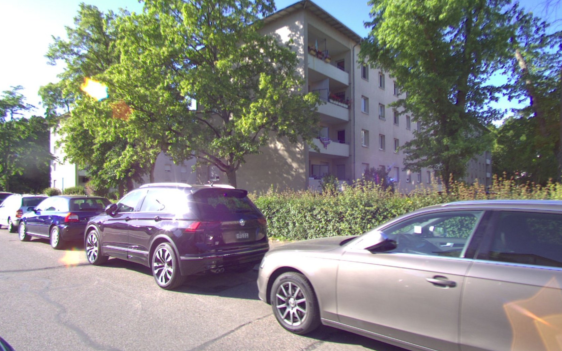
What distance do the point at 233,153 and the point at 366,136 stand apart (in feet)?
44.9

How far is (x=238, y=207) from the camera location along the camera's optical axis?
5.43 metres

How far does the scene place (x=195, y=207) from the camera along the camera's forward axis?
5021 mm

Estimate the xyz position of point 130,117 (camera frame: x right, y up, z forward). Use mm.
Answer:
(-7649, 2862, 16985)

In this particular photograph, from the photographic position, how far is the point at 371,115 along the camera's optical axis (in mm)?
29371

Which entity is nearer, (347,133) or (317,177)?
(317,177)

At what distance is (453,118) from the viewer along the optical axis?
17105 mm

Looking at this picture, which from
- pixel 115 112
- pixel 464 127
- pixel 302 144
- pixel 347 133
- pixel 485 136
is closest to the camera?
pixel 115 112

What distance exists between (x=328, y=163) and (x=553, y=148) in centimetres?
1393

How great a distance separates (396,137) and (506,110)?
1744 centimetres

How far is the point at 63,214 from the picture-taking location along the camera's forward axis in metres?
8.46

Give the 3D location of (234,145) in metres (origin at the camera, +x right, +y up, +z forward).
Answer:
(-2.50, 1.59, 18.17)

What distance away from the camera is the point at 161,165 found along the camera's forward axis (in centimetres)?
5949

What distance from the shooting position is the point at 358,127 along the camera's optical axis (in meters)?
27.6

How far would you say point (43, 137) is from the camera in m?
58.9

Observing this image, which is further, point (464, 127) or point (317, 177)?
point (317, 177)

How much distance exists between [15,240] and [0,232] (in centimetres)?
325

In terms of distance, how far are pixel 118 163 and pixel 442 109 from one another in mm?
21587

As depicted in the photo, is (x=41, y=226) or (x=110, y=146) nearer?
(x=41, y=226)

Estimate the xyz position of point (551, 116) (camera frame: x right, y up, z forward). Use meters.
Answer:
(13.57, 2.91, 17.35)

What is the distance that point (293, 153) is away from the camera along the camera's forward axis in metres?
22.4

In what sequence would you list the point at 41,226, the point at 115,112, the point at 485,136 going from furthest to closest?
the point at 485,136 → the point at 115,112 → the point at 41,226

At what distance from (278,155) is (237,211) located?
1800cm
